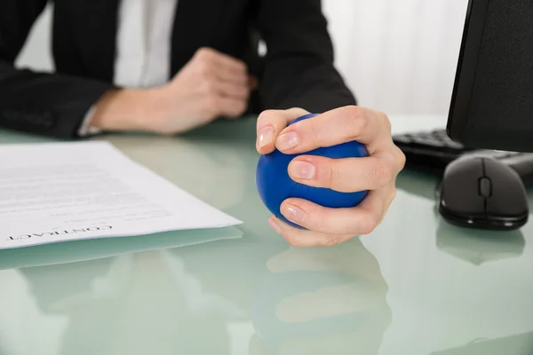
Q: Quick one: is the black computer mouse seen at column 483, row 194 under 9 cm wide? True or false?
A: True
